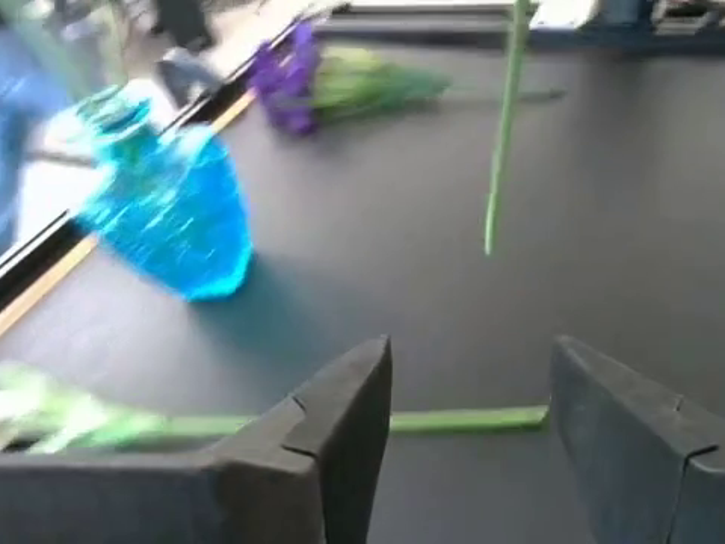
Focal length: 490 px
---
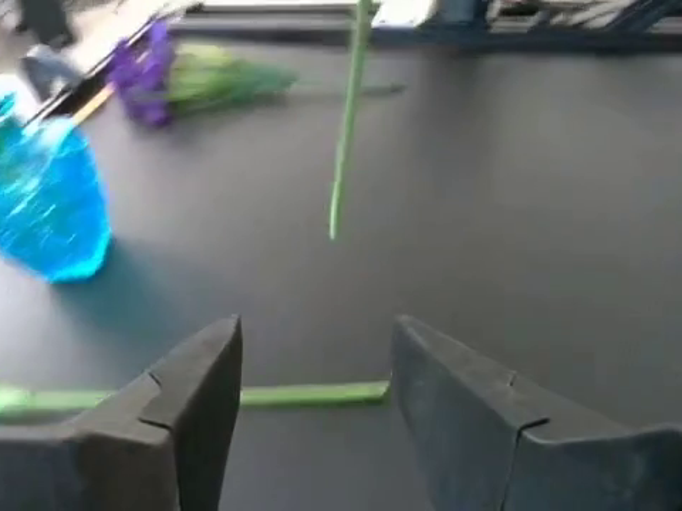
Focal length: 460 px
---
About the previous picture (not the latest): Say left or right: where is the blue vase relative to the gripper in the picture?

Left.

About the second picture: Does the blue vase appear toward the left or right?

Left.

